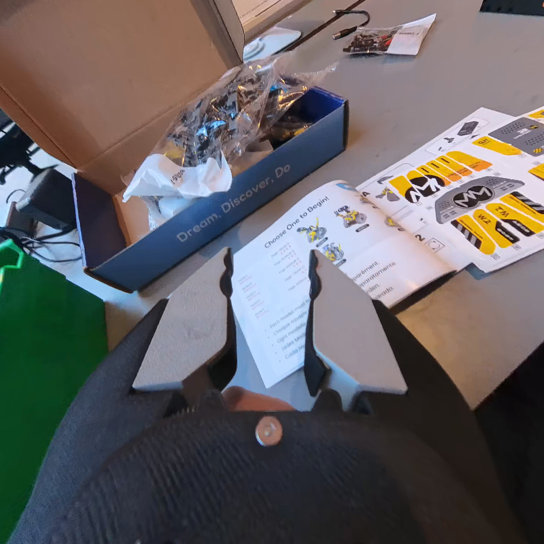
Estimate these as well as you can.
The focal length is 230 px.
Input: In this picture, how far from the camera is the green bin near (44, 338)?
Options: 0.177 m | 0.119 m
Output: 0.177 m
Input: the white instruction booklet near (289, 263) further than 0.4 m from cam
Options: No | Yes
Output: No
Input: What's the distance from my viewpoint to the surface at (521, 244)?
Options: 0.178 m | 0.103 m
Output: 0.178 m
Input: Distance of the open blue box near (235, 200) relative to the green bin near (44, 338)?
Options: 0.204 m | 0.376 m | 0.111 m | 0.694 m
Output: 0.204 m
